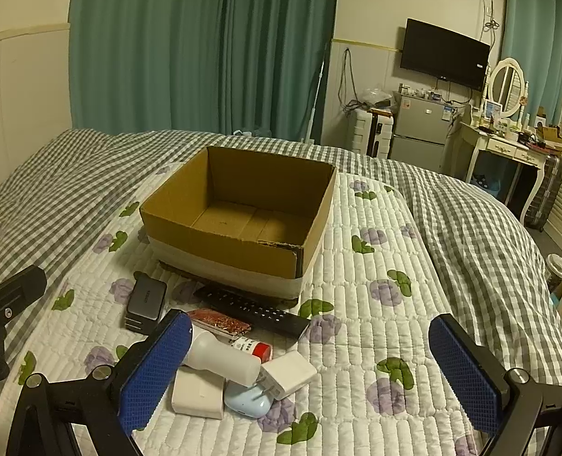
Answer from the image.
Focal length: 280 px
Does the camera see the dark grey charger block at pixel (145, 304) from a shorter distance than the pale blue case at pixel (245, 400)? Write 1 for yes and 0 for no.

0

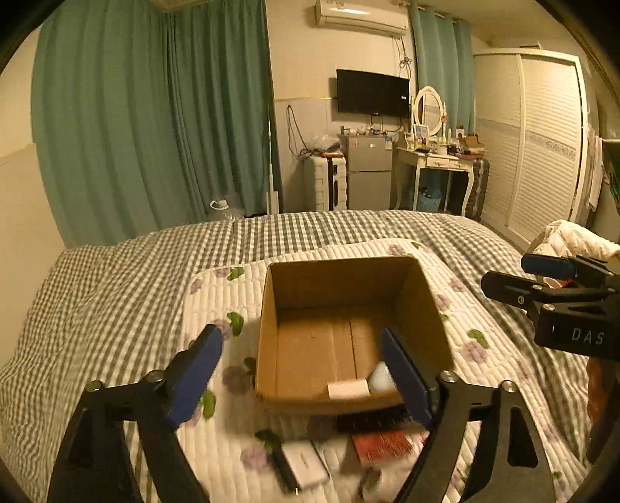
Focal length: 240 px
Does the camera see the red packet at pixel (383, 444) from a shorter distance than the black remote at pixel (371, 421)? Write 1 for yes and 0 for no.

1

